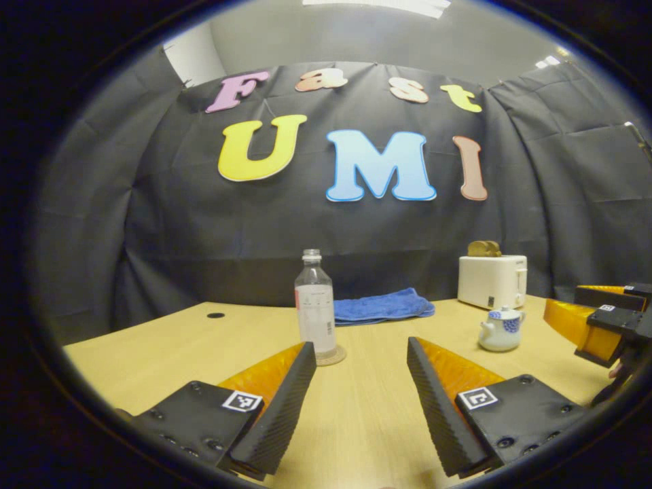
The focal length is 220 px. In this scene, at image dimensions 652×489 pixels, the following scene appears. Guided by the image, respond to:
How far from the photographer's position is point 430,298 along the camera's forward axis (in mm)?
671

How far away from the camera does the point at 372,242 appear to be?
68.0cm

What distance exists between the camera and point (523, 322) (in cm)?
31.3

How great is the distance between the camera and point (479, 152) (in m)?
0.679

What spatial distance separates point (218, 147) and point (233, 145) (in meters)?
0.080

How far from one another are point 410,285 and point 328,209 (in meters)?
0.397

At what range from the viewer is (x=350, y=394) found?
0.764 feet

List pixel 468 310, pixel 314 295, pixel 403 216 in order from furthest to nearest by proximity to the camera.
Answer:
pixel 403 216, pixel 468 310, pixel 314 295

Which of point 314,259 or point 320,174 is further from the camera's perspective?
point 320,174

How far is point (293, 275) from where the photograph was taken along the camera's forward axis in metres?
0.697

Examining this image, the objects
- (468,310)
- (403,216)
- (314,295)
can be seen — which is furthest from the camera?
(403,216)

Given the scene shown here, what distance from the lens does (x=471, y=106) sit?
2.278 ft

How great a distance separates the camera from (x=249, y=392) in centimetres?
7.8

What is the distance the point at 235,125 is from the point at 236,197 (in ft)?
1.293

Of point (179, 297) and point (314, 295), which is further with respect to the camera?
point (179, 297)

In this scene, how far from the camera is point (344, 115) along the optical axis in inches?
28.23

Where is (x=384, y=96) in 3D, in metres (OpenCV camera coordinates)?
(0.227, -0.746, 0.717)

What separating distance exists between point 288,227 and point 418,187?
46.0 cm

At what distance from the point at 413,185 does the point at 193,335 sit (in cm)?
83.2

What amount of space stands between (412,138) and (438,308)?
0.694 meters

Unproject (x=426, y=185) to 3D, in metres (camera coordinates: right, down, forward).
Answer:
(0.341, -0.238, 0.669)

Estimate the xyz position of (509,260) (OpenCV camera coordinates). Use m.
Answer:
(0.473, 0.045, 0.414)

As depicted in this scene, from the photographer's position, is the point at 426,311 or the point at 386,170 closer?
the point at 426,311
